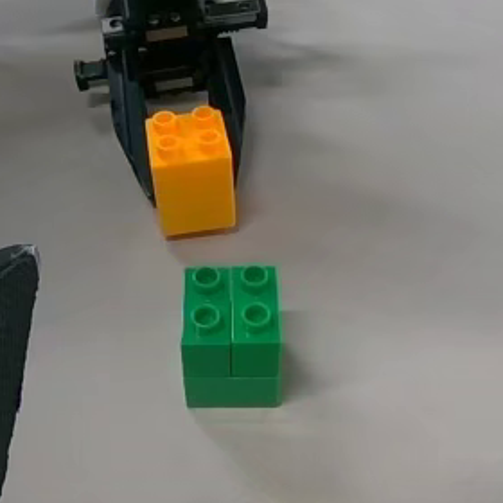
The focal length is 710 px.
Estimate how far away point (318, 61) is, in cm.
38.3
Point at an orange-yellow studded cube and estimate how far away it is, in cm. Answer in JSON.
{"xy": [191, 153], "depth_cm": 27.0}
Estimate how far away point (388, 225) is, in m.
0.30
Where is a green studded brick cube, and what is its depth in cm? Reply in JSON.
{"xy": [207, 336], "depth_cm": 21.4}
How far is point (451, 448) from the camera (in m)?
0.23
